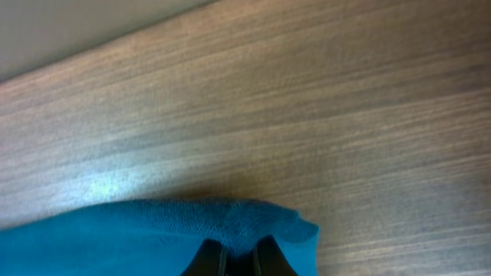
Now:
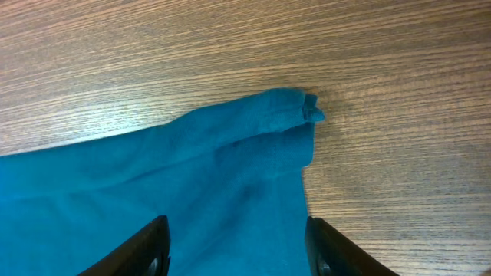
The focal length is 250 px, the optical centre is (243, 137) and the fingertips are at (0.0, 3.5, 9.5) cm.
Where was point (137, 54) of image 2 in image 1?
[137, 124]
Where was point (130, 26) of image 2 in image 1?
[129, 100]
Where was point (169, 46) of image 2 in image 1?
[167, 115]
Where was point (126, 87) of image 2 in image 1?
[127, 154]
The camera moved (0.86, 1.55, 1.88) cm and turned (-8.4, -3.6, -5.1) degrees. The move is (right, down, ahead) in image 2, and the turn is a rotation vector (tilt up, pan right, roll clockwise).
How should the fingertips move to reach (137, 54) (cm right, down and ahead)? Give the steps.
Match in image 1: (137, 124)
Lens distortion: small
Without the rotation = (137, 124) rotated by (8.4, 3.6, 5.1) degrees = (156, 79)
Shift in y = 79 − 54 = 25 px
Pixels from centre = 79 − 137 = -58 px
Depth = (focal length × move down − pixels from centre × move ahead) ÷ shift = (250 × 1.55 − (-58) × 1.88) ÷ 25 = (387.5 − (-109.04)) ÷ 25 = 496.54 ÷ 25 = 19.9 cm
Right of the camera = (x − centre x) × depth ÷ focal length = (137 − 243) × 19.9 ÷ 250 = -8.4 cm
Down from the camera = (y − centre y) × depth ÷ focal length = (54 − 137) × 19.9 ÷ 250 = -6.6 cm
Offset = (right, down, depth) − fingertips = (-8.4, -6.6, 19.9) − (0.0, 3.5, 9.5) = (-8.4, -10.1, 10.4) cm
Between the fingers? no
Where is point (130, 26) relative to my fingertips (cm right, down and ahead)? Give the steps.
Match in image 1: (129, 100)
Lens distortion: small
Without the rotation = (129, 100) rotated by (8.4, 3.6, 5.1) degrees = (149, 53)
Shift in y = 53 − 26 = 27 px
Pixels from centre = 53 − 137 = -84 px
Depth = (focal length × move down − pixels from centre × move ahead) ÷ shift = (250 × 1.55 − (-84) × 1.88) ÷ 27 = (387.5 − (-157.92)) ÷ 27 = 545.42 ÷ 27 = 20.2 cm
Right of the camera = (x − centre x) × depth ÷ focal length = (130 − 243) × 20.2 ÷ 250 = -9.1 cm
Down from the camera = (y − centre y) × depth ÷ focal length = (26 − 137) × 20.2 ÷ 250 = -9.0 cm
Offset = (right, down, depth) − fingertips = (-9.1, -9.0, 20.2) − (0.0, 3.5, 9.5) = (-9.1, -12.5, 10.7) cm
Between the fingers? no
